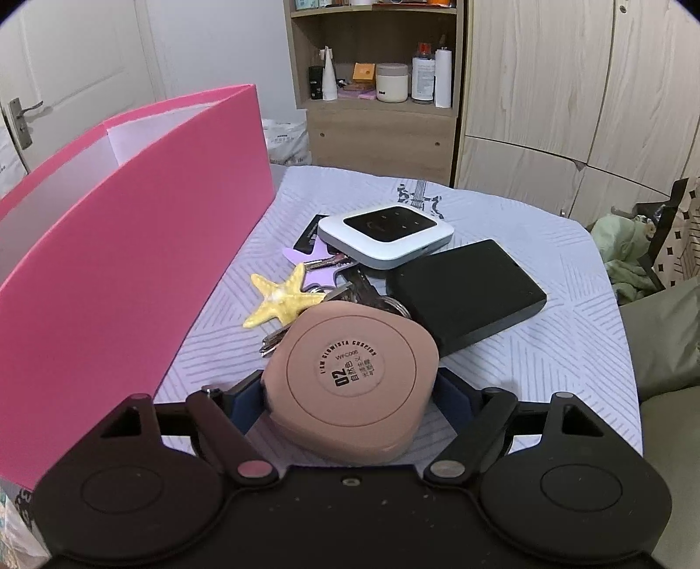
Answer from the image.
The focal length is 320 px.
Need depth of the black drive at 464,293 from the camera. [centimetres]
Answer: around 17.5 centimetres
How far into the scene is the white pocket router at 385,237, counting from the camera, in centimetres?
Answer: around 19.7 centimetres
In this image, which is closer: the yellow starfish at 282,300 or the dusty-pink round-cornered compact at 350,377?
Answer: the dusty-pink round-cornered compact
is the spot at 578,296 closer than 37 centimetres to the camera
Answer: yes
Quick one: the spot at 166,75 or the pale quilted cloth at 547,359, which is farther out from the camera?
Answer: the spot at 166,75
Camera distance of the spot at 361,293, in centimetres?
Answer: around 18.7 centimetres
